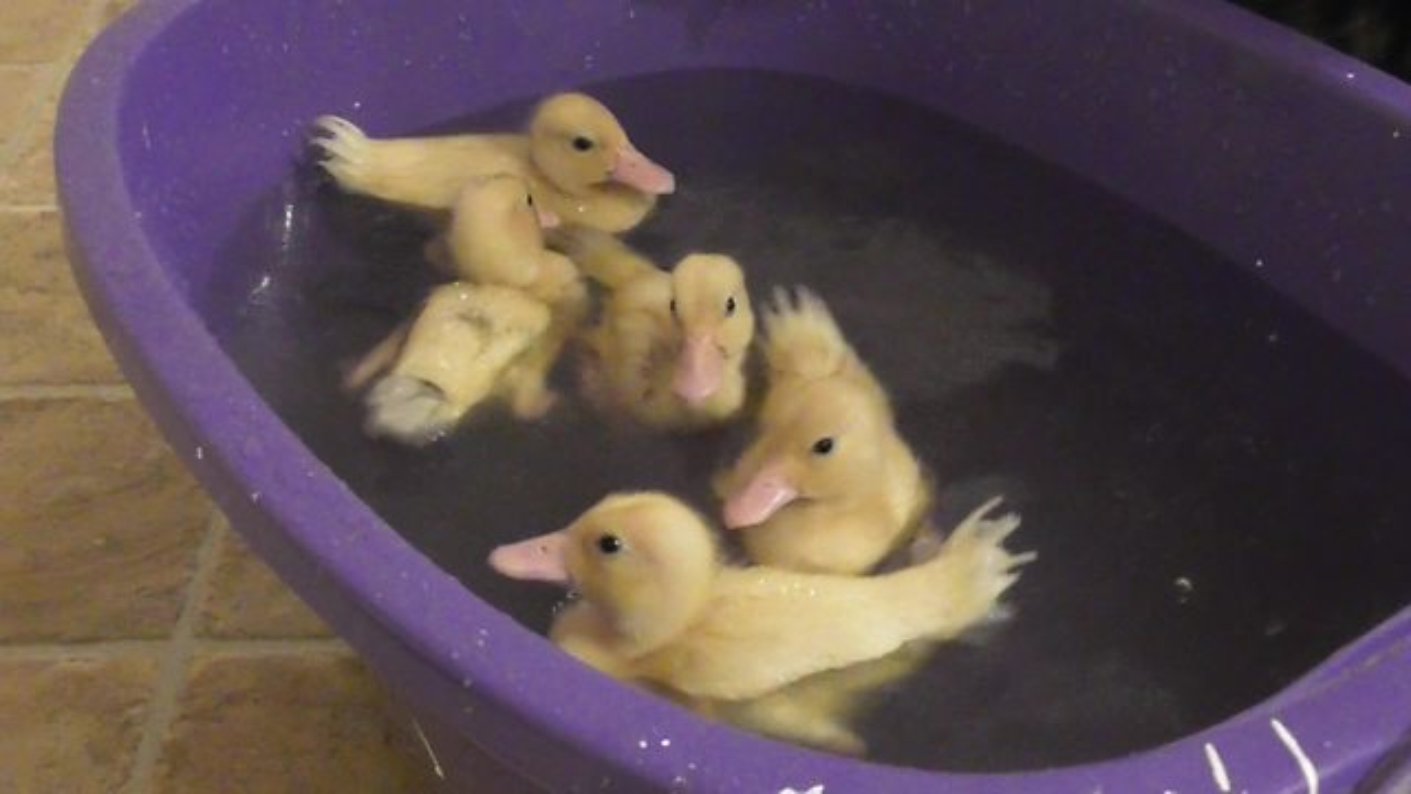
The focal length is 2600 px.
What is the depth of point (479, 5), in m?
1.001
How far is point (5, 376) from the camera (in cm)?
103.5
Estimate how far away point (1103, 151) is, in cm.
98.3
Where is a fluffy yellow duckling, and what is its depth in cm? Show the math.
Location: (755, 612)
Opposite edges: (490, 563), (988, 616)
Span in pixels = √((988 - 490)² + (616 - 563)²) = 501 px
Physical span ≈ 15.0 cm
Distance = focal length · physical span / span in pixels = 2600 · 15.0 / 501 = 77.8 cm
